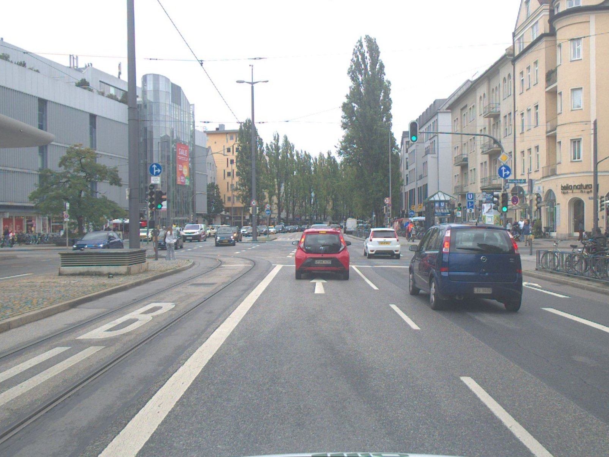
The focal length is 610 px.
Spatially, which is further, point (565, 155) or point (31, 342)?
point (565, 155)

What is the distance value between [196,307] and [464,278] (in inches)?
197

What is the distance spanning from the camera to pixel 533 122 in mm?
57043

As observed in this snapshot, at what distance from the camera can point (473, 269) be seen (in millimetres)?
10755

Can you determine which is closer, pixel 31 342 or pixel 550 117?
pixel 31 342

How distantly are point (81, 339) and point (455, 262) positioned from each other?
20.5ft

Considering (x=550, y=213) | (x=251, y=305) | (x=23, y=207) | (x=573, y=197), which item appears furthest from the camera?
(x=23, y=207)

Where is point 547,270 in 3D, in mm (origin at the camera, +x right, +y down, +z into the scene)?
(8447, 1392, 21039)

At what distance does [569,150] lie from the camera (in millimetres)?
48374

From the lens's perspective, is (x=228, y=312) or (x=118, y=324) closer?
(x=118, y=324)

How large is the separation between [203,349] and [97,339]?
1.72 meters

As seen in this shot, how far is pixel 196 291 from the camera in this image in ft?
48.1

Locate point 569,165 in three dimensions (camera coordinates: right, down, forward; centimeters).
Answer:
(2120, -480, 4843)

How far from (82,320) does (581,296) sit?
10.8 m

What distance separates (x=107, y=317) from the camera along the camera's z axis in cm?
1077

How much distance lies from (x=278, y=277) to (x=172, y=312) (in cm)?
757

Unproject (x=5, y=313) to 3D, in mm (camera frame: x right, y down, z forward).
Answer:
(-4822, 1311, 10125)

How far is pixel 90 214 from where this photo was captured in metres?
60.2

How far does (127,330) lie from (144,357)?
1.98m

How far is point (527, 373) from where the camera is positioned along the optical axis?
6.43m

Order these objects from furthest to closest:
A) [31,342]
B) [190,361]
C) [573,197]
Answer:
1. [573,197]
2. [31,342]
3. [190,361]

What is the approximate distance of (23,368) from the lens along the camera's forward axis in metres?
6.74

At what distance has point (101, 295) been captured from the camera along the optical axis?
44.1ft
